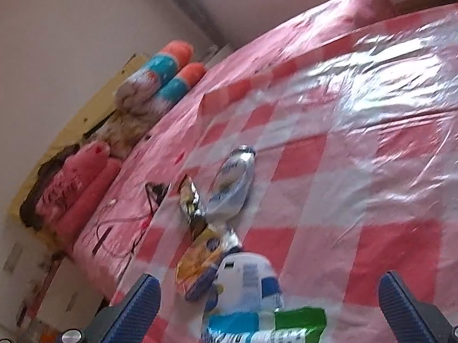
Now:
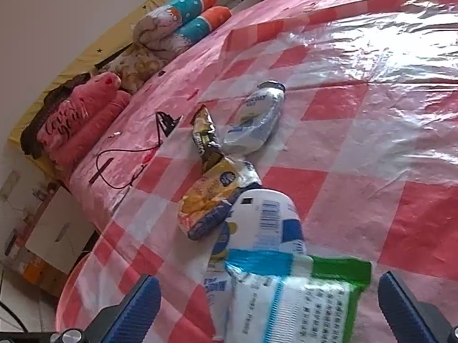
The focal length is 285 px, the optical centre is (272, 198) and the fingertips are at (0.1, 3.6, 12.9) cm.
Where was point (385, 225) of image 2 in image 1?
[347, 269]
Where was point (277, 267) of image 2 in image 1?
[247, 325]
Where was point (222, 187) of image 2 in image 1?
[209, 252]
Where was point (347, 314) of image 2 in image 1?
out of view
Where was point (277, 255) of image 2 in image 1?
[247, 314]
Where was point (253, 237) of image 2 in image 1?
[238, 295]
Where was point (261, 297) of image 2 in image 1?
out of view
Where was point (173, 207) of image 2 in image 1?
[171, 273]
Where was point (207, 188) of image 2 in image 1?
[196, 255]
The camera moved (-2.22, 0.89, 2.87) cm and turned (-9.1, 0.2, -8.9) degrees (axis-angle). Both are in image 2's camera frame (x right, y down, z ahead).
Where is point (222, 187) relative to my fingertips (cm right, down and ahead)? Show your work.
Match in image 1: (209, 252)
Lens distortion: too large to triangulate
Estimated depth ≈ 23.8 cm
Right of the camera = (x − centre x) × depth / focal length = (222 − 272) × 23.8 / 285 = -4.2 cm
Down from the camera = (y − centre y) × depth / focal length = (187 − 198) × 23.8 / 285 = -0.9 cm
Offset = (right, down, depth) − fingertips = (-4.2, -0.9, 23.8) − (0.1, 3.6, 12.9) = (-4.3, -4.5, 10.9) cm
Between the fingers? no
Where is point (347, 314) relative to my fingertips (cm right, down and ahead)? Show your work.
Match in image 1: out of view, so can't triangulate
Estimated depth ≈ 11.1 cm
Right of the camera ≈ 3.2 cm
Down from the camera ≈ 4.9 cm
Offset = (right, down, depth) − fingertips = (3.2, 4.9, 11.1) − (0.1, 3.6, 12.9) = (3.1, 1.3, -1.8) cm
Between the fingers? maybe
